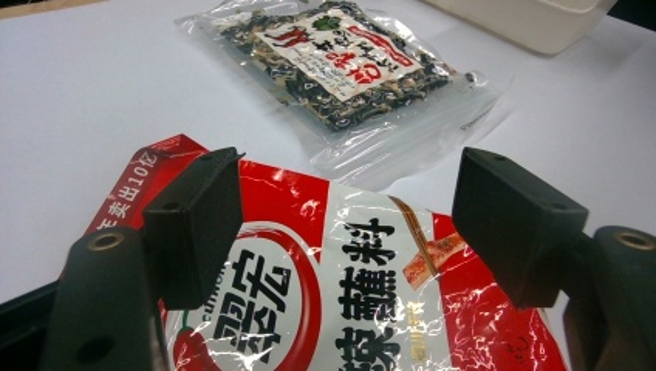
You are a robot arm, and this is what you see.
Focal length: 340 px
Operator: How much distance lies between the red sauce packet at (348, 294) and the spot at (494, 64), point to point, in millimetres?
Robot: 304 mm
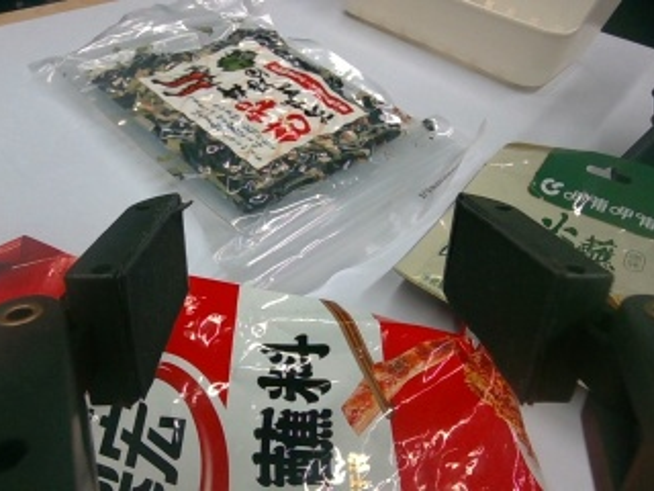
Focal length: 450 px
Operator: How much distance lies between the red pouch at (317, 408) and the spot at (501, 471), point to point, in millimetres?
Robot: 61 mm
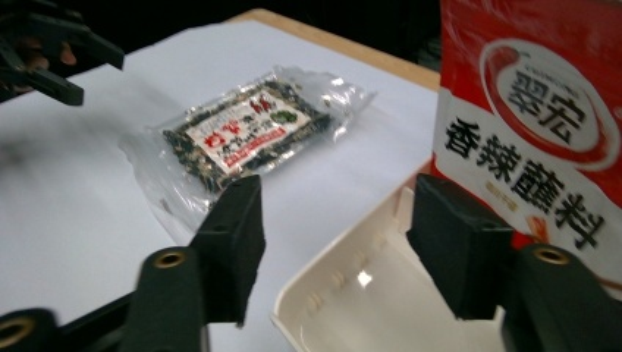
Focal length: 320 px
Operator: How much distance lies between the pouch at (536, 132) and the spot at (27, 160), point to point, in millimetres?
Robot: 519 mm
